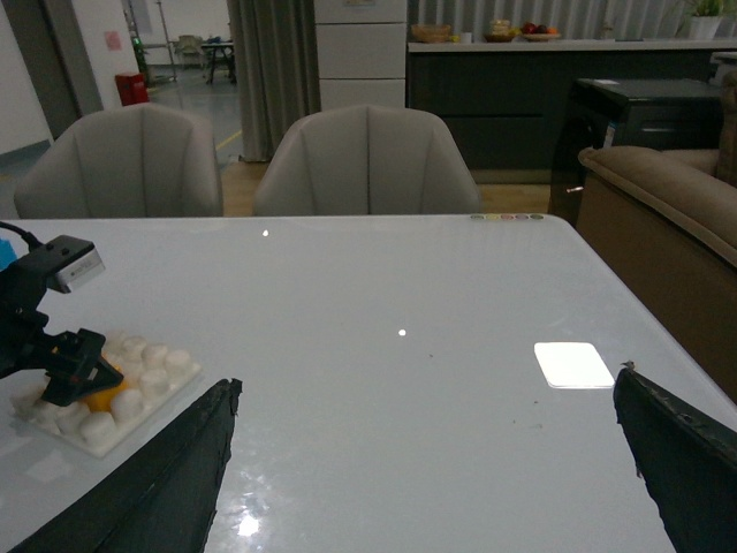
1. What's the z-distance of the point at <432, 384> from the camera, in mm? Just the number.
483
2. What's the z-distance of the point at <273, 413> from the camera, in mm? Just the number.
447
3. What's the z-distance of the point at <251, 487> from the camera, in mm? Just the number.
375
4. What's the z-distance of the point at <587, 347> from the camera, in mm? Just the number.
534
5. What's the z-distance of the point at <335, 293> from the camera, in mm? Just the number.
644
